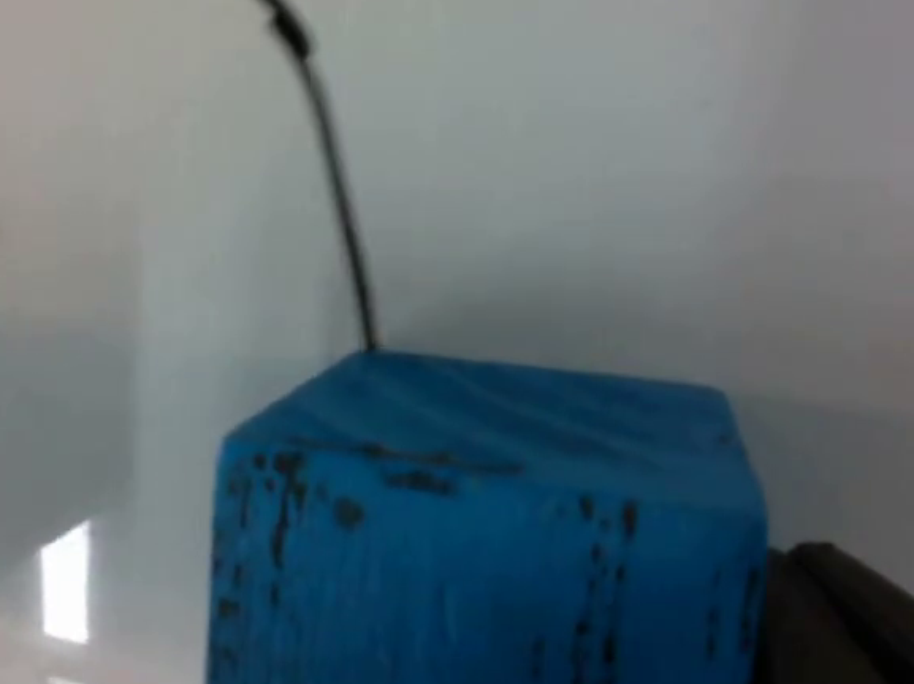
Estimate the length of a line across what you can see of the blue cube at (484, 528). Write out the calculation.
True span ≈ 5.3 cm
Endpoints: (213, 528), (765, 528)
Span in the image = 765 - 213 = 552 px
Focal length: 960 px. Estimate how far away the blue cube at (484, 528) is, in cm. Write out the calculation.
Distance from the camera = focal length * true span / span in the image = 960 * 5.3 / 552 = 9.2 cm
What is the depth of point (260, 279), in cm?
14.5
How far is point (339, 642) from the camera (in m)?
0.097
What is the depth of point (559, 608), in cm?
9.2
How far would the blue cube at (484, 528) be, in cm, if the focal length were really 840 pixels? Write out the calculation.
Distance from the camera = focal length * true span / span in the image = 840 * 5.3 / 552 = 8.1 cm
